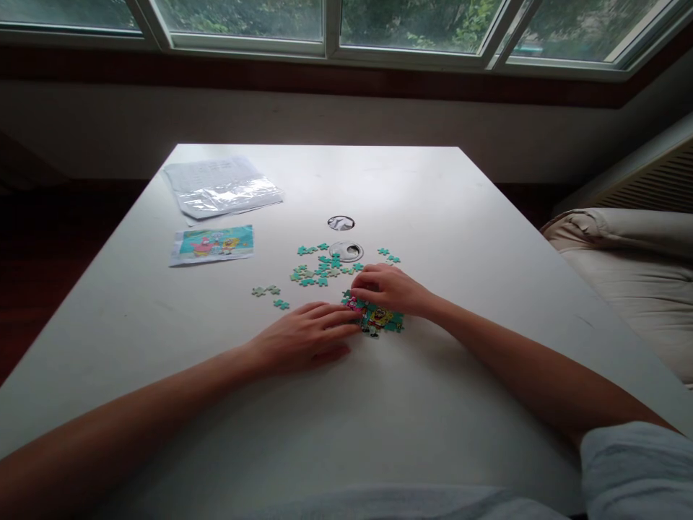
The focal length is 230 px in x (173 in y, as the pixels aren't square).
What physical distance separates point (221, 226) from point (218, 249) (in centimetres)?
8.0

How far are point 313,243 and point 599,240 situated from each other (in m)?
1.374

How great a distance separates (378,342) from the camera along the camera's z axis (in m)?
0.337

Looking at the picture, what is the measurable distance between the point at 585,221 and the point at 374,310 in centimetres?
132.7

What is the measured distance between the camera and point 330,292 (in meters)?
0.389

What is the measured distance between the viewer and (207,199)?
515 millimetres

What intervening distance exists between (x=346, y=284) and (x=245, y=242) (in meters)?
0.232

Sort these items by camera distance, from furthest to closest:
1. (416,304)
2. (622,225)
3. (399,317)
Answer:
(622,225)
(399,317)
(416,304)

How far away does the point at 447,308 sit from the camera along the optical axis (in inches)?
11.69

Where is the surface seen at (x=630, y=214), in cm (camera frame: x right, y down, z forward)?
(124.7, -26.8, 101.1)

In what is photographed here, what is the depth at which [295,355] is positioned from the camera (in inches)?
10.68

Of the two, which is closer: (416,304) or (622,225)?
(416,304)

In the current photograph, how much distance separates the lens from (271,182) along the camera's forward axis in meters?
0.574

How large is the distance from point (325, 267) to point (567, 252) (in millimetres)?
1339

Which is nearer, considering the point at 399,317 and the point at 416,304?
the point at 416,304

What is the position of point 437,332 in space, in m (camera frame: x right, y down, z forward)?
(0.142, 0.150, 0.354)

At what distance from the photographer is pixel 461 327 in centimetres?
29.5

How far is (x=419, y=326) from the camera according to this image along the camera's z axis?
1.180ft

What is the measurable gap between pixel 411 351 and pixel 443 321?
0.262ft

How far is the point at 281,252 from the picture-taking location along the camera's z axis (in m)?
0.437

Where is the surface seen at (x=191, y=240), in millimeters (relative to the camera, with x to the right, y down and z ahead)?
(-312, -53, 447)

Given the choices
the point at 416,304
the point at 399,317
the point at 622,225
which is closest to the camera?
the point at 416,304
